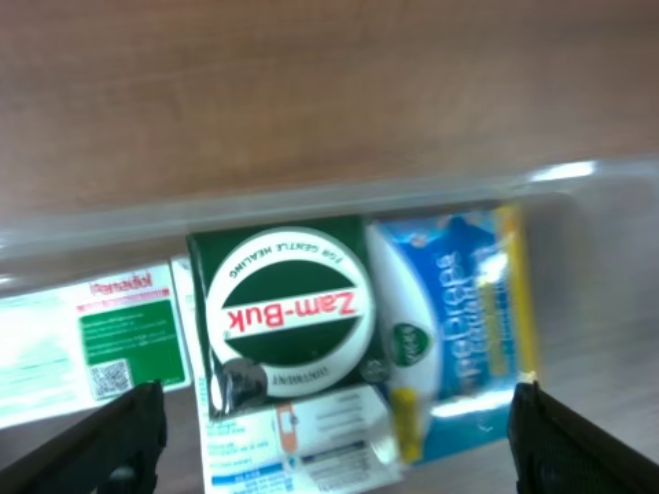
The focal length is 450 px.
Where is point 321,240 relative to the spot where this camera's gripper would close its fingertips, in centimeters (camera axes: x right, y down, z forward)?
(-0.4, -3.6, 7.1)

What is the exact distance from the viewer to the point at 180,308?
18.1 cm

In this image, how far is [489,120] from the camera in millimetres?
253

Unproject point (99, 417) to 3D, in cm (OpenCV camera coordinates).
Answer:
(-3.9, 2.9, 7.6)

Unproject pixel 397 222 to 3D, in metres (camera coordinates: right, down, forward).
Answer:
(0.028, -0.010, 0.182)

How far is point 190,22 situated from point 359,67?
87 mm

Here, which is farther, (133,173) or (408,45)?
(408,45)

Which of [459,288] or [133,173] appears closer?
[459,288]

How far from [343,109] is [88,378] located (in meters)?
0.17

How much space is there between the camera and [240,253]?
16.0 centimetres

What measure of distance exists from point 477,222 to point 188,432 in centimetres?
16.5

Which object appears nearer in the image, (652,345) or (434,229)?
(434,229)

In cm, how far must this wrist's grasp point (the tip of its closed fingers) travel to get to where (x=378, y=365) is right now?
8.8

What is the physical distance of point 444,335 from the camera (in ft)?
0.62

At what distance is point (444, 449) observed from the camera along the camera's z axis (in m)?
0.20

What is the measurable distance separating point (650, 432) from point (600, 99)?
0.691 ft

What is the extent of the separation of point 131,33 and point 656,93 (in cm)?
31.2

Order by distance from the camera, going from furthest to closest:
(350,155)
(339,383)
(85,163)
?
(350,155) > (85,163) > (339,383)

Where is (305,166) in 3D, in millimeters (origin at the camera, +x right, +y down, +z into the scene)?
(-12, -41, 229)

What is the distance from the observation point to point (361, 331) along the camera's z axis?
0.17 metres

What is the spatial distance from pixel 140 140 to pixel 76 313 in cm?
8.5

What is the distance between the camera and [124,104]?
21.2 cm

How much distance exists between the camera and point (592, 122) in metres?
0.27

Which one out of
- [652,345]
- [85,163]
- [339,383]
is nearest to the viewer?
[339,383]

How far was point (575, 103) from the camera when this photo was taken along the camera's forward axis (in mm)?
266

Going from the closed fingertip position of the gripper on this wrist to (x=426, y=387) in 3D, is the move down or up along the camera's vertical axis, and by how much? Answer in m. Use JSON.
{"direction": "down", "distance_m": 0.026}

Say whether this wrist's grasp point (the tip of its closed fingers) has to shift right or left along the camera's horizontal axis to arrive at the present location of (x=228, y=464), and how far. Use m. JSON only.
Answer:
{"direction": "left", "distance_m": 0.041}
